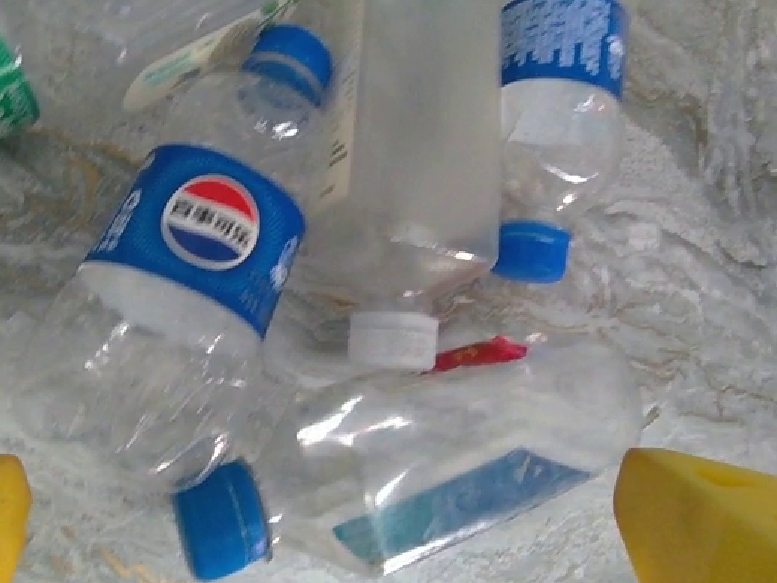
i wonder if the blue-labelled bottle seen at (142, 362) is wider than 4 inches
Answer: no
In this image, which is closer: the frosted square-sided bottle seen at (404, 226) or the blue-labelled bottle seen at (142, 362)?
Answer: blue-labelled bottle
